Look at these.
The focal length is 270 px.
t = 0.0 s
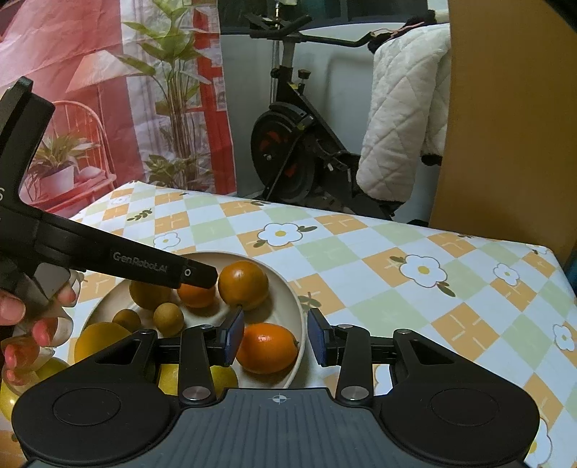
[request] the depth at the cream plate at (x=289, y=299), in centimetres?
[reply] 21.7
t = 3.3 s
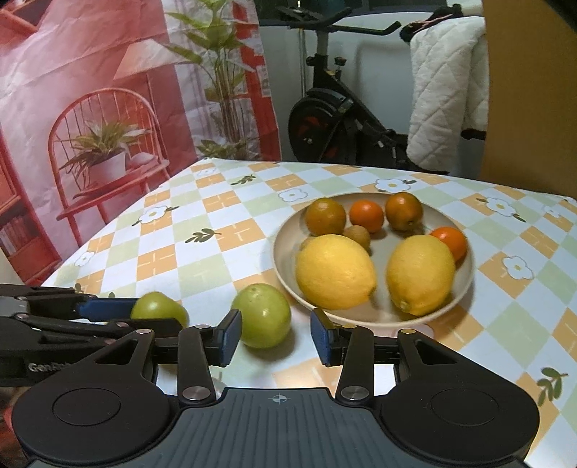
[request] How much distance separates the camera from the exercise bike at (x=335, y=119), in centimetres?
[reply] 108.8
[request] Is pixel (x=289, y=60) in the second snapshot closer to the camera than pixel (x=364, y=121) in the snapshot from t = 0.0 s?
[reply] no
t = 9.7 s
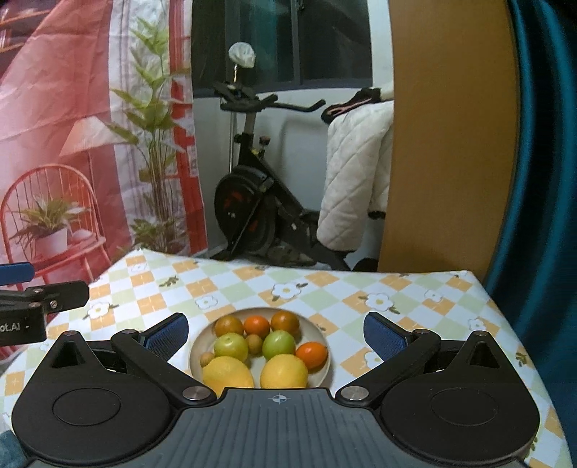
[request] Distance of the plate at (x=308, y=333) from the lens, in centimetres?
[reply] 39.7
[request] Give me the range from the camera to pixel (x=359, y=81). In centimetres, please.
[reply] 111.3
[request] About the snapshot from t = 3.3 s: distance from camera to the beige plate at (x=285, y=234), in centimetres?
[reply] 28.1
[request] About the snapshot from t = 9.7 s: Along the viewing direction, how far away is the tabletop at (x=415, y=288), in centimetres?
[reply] 50.4
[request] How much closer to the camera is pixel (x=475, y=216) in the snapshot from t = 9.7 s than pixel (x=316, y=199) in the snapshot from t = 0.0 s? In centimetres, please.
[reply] 81.1
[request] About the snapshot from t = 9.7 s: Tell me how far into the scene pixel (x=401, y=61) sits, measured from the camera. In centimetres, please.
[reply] 46.2
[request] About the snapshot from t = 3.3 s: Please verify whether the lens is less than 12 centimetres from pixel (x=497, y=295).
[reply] no
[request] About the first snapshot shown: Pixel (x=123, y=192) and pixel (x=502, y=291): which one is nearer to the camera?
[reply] pixel (x=502, y=291)
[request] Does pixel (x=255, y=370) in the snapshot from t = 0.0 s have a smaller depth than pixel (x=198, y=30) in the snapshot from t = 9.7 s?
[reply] yes
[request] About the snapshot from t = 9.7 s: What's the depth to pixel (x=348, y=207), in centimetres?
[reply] 83.7
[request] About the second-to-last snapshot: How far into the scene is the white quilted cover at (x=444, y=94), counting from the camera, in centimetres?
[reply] 53.3
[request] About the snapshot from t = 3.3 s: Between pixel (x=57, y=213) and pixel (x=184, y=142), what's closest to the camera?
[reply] pixel (x=57, y=213)
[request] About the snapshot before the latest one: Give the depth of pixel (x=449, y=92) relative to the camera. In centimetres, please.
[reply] 51.9
